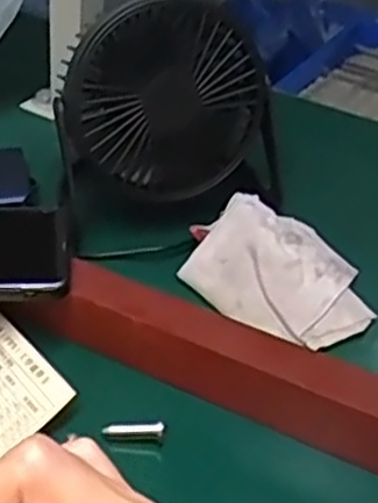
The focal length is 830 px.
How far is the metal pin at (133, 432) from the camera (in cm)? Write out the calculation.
Endpoints: (100, 431), (165, 431)
True span ≈ 3.2 cm
Span in the image = 165 − 100 = 65 px
Distance from the camera = focal length × true span ÷ span in the image = 830 × 3.2 ÷ 65 = 40.9 cm
